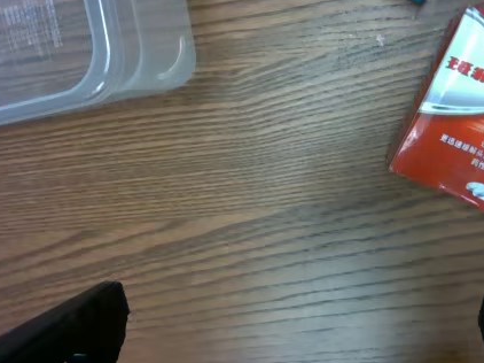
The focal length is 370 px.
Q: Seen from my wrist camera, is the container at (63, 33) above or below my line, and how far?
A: Shift 4.9 centimeters up to line up.
